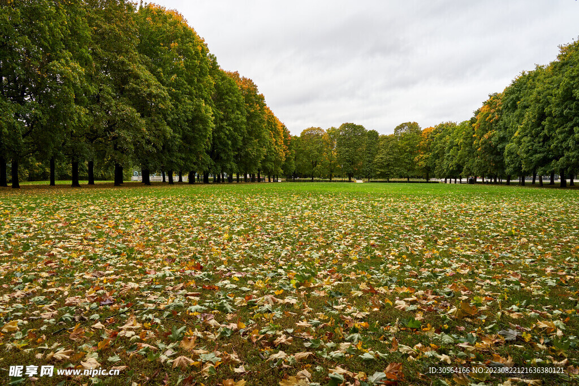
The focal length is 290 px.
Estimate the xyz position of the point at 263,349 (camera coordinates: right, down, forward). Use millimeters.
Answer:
(-296, 1766, 3264)

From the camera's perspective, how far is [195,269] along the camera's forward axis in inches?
228

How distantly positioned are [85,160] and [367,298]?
3289 centimetres

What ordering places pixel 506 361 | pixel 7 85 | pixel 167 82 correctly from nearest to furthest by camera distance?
pixel 506 361 → pixel 7 85 → pixel 167 82

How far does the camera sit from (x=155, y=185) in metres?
35.7

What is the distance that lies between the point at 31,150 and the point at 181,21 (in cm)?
2208

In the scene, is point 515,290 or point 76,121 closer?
point 515,290

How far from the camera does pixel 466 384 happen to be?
8.89 feet

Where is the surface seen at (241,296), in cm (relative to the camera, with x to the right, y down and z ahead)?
(-77, 166, 466)

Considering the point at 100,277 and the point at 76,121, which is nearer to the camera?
the point at 100,277

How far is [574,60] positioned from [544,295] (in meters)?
39.6

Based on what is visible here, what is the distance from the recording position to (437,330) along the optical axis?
364cm

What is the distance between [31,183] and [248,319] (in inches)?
2166

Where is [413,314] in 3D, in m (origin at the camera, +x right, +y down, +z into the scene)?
(1.74, 1.70, 4.05)

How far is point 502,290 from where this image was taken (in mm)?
4863

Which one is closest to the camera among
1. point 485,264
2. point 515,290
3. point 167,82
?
point 515,290

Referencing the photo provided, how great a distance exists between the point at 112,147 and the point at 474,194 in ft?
106

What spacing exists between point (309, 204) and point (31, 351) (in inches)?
594

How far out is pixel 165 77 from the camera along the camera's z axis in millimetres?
32469

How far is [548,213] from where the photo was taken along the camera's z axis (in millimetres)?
13180

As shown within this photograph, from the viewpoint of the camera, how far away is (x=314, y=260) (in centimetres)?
655

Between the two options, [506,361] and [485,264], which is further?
[485,264]

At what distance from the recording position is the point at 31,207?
1279cm
